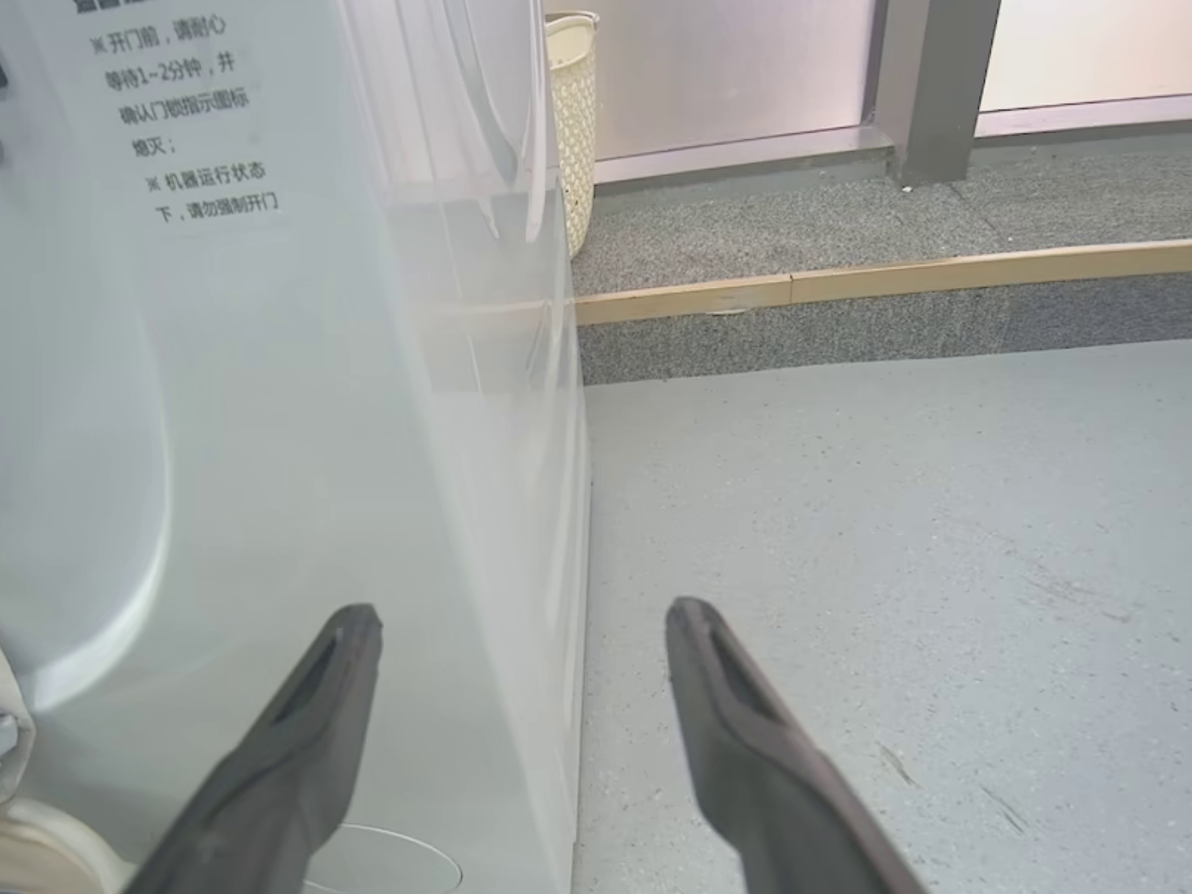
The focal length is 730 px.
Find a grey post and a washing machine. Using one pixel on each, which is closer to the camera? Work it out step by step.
Grey post: pixel (935, 31), depth ≈ 83.4 cm
Washing machine: pixel (142, 223), depth ≈ 16.7 cm
Comparison: 16.7 < 83.4
Closer to the camera: washing machine
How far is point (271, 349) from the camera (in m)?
0.19
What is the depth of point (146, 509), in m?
0.25
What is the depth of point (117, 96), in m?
0.15
